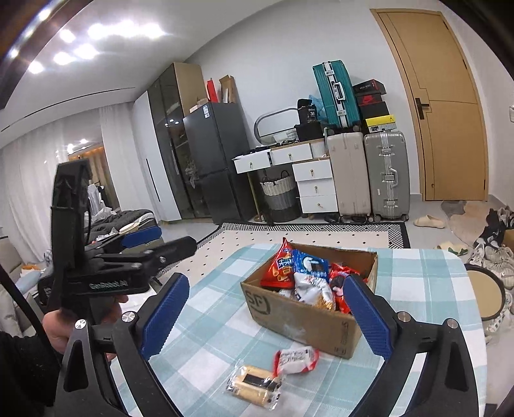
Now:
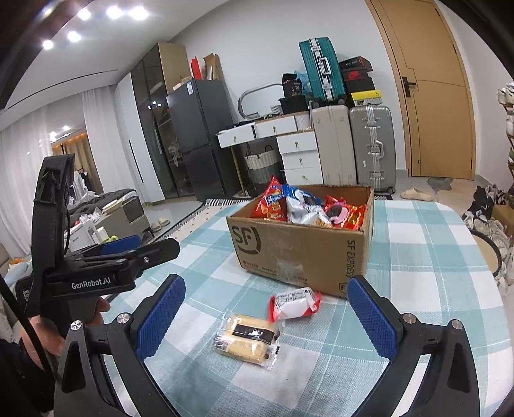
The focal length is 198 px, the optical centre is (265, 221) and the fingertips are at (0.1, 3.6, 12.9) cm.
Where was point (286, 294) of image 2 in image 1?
[289, 353]
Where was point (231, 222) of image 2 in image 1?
[245, 287]
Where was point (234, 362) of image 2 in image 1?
[243, 403]
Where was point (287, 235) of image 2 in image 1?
[292, 309]
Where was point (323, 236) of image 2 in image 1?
[322, 316]
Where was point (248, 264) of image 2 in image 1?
[259, 319]
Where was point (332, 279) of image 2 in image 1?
[329, 343]
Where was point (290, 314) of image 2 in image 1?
[291, 371]
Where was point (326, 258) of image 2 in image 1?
[324, 330]
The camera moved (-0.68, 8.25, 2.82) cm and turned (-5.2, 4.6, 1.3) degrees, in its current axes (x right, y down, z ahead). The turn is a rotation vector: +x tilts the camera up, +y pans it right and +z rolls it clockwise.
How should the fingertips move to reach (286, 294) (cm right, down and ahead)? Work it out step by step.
Match in image 1: (289, 353)
Lens distortion: too large to triangulate
Depth: about 24.5 cm
Right of the camera: about 2.8 cm
Down from the camera: about 9.6 cm
Offset = (right, down, depth) - fingertips = (2.8, 9.6, 24.5) - (0.1, 3.6, 12.9) = (2.7, 6.0, 11.6) cm
Is that point where the fingertips would close? no
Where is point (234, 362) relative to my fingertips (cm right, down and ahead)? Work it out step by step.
Match in image 1: (243, 403)
Lens distortion: too large to triangulate
Depth: about 19.1 cm
Right of the camera: about -3.7 cm
Down from the camera: about 17.0 cm
Offset = (right, down, depth) - fingertips = (-3.7, 17.0, 19.1) - (0.1, 3.6, 12.9) = (-3.8, 13.4, 6.2) cm
Is that point where the fingertips would close? no
